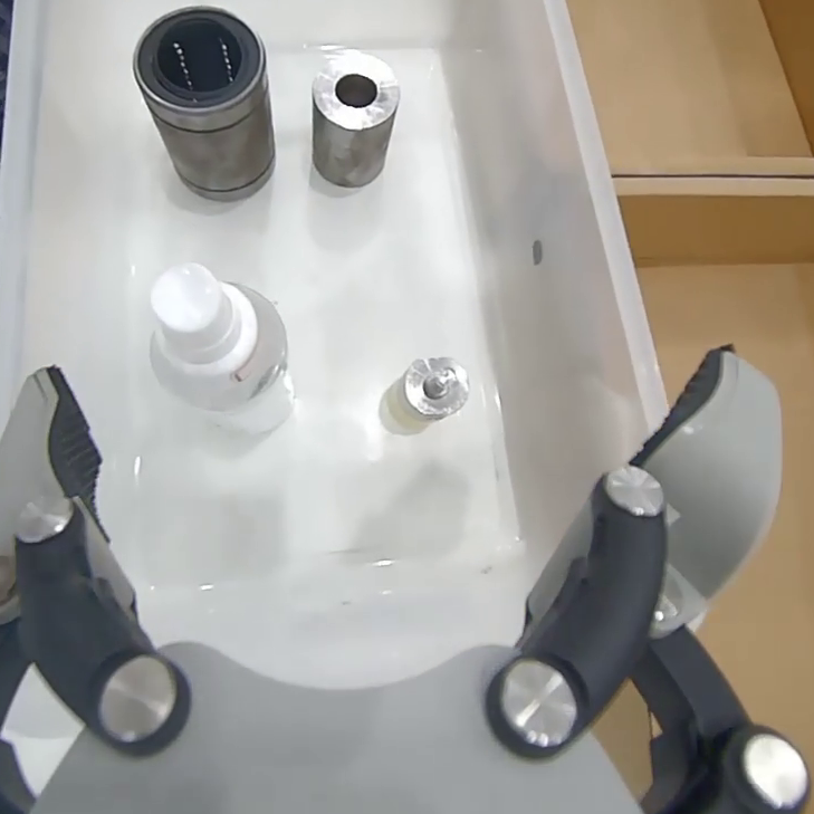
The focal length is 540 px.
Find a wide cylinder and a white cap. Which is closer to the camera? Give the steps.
Wide cylinder: pixel (199, 66), depth ≈ 23.0 cm
White cap: pixel (189, 312), depth ≈ 11.6 cm
Compare the depths: 11.6 < 23.0
Closer to the camera: white cap
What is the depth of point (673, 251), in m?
0.26
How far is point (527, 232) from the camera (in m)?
0.23
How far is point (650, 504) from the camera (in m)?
0.08
